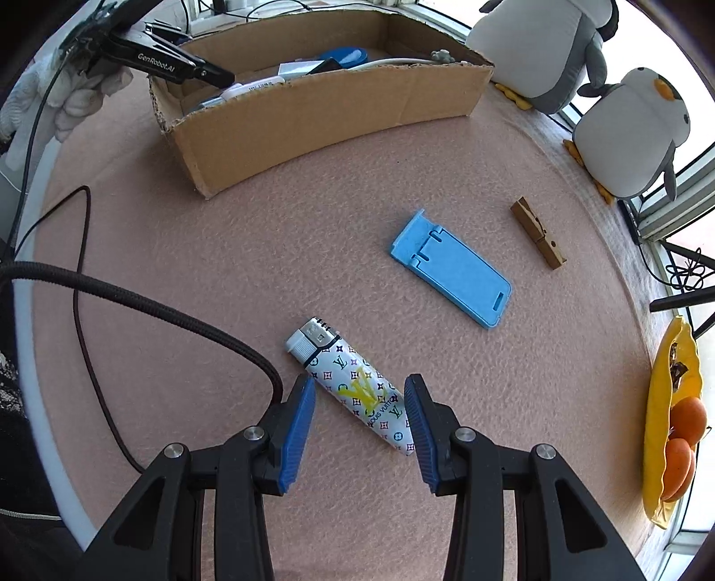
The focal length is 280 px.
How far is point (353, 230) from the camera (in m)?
0.15
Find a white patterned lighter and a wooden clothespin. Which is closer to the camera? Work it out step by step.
White patterned lighter: at (352, 384), depth: about 12.3 cm
Wooden clothespin: at (539, 233), depth: about 16.6 cm
Compare the depths: 12.3 < 16.6
Closer to the camera: white patterned lighter
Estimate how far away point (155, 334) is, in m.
0.12
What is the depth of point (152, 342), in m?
0.12
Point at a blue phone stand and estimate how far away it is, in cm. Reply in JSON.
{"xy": [452, 267], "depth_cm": 15.3}
